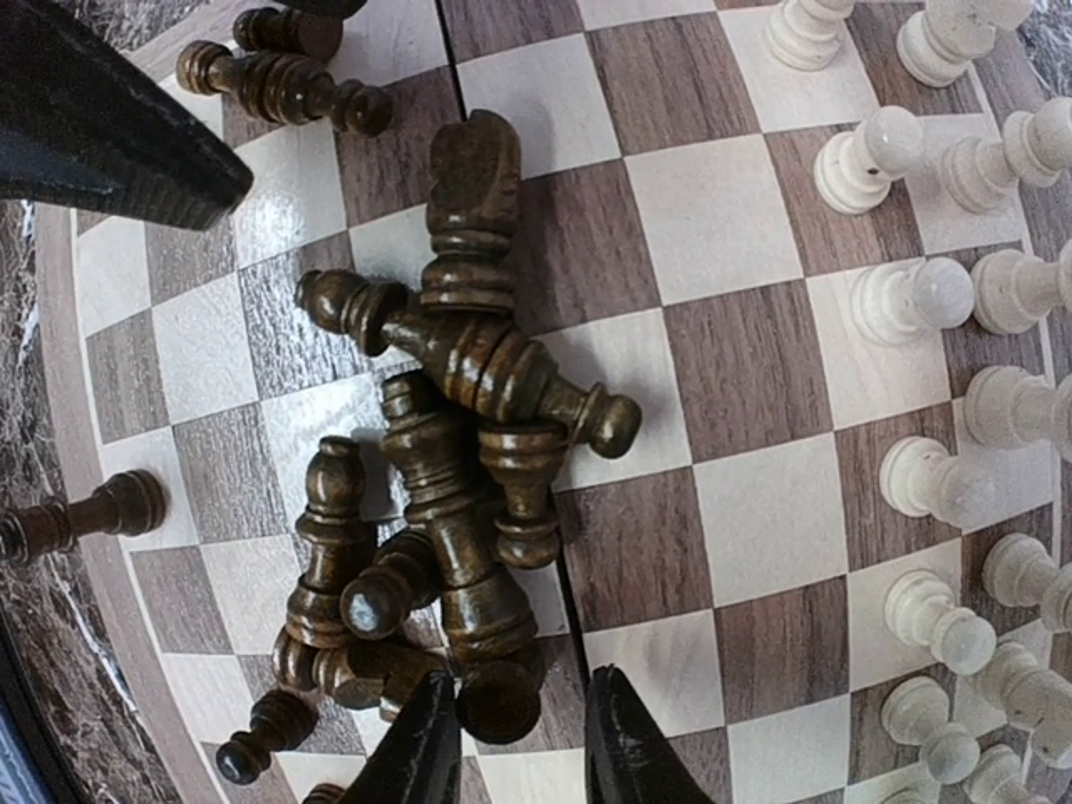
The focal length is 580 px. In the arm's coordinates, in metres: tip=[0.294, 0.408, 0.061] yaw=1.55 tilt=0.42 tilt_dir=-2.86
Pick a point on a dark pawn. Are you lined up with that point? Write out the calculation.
Dark pawn: at (280, 721)
Going straight down, the gripper lands at: (522, 694)
Error right in the image ≈ -0.061 m
Error up in the image ≈ -0.026 m
Image right, in the arm's axes = (cos(yaw), sin(yaw)) = (cos(1.55), sin(1.55)) = (0.021, 1.000)
Image up, in the arm's axes = (-sin(yaw), cos(yaw)) = (-1.000, 0.021)
Move = error right × image right + error up × image up = -0.061 × (0.021, 1.000) + (-0.026) × (-1.000, 0.021) = (0.025, -0.062) m
Target = tip + move = (0.294, 0.408) + (0.025, -0.062) = (0.319, 0.346) m
Distance to move = √(0.025² + (-0.062)²) = 0.067 m
Lined up (within 0.02 m)? 0.067 ≥ 0.02, so no
